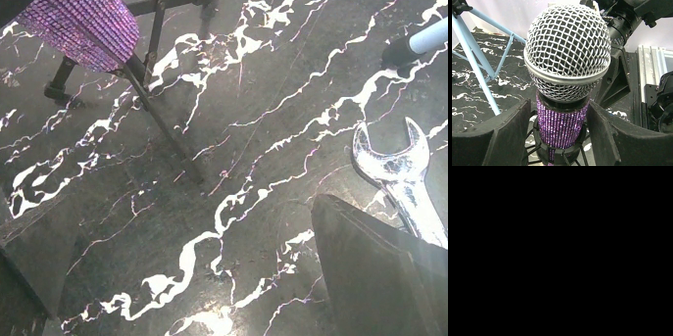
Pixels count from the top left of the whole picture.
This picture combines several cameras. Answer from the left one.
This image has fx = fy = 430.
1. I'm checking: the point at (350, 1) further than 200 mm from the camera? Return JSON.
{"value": true}
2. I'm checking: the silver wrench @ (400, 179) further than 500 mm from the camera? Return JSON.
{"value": false}
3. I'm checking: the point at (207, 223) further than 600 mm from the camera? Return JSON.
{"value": false}
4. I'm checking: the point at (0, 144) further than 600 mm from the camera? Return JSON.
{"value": false}
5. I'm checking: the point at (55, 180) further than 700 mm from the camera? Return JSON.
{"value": false}
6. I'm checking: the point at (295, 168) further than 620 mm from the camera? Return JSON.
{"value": false}
